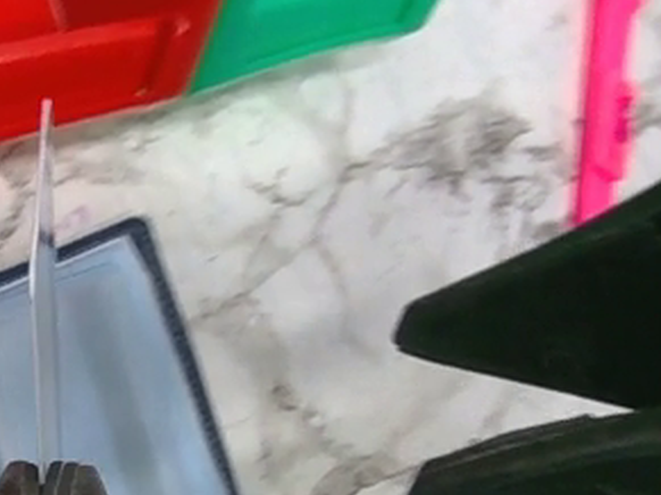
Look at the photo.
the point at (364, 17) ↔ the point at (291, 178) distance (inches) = 2.3
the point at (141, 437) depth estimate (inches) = 10.9
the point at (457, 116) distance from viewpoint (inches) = 17.4
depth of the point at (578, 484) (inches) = 7.7
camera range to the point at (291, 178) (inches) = 14.1
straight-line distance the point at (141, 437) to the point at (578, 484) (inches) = 5.1
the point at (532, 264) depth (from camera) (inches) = 9.9
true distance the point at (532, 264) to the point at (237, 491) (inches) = 4.7
